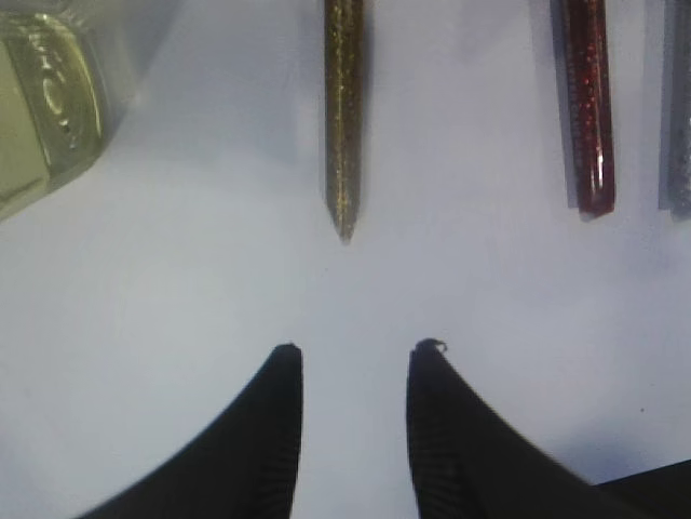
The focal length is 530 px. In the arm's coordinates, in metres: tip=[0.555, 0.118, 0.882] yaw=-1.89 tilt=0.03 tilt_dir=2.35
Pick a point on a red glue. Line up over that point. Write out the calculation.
Red glue: at (590, 107)
Where the gripper would land: (356, 216)
Offset right in the picture ~ 0.087 m
Offset up in the picture ~ 0.047 m
Picture right, in the arm's axes = (cos(yaw), sin(yaw)) = (cos(-1.89), sin(-1.89)) = (-0.314, -0.949)
Picture up, in the arm's axes = (-sin(yaw), cos(yaw)) = (0.949, -0.314)
Move = offset right * picture right + offset up * picture up = 0.087 * (-0.314, -0.949) + 0.047 * (0.949, -0.314) = (0.017, -0.097) m
New position = tip + move = (0.555, 0.118) + (0.017, -0.097) = (0.572, 0.021) m
Length of the move = sqrt(0.017**2 + (-0.097)**2) = 0.098 m
Lined up before the move (within 0.02 m)? 0.098 >= 0.02, so no
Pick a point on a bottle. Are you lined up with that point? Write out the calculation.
Bottle: at (44, 107)
Where the gripper would land: (356, 216)
Offset right in the picture ~ -0.100 m
Offset up in the picture ~ 0.049 m
Picture right, in the arm's axes = (cos(yaw), sin(yaw)) = (cos(-1.89), sin(-1.89)) = (-0.314, -0.949)
Picture up, in the arm's axes = (-sin(yaw), cos(yaw)) = (0.949, -0.314)
Move = offset right * picture right + offset up * picture up = -0.100 * (-0.314, -0.949) + 0.049 * (0.949, -0.314) = (0.078, 0.080) m
New position = tip + move = (0.555, 0.118) + (0.078, 0.080) = (0.633, 0.198) m
Length of the move = sqrt(0.078**2 + 0.080**2) = 0.112 m
Lined up (within 0.02 m)? 0.112 >= 0.02, so no
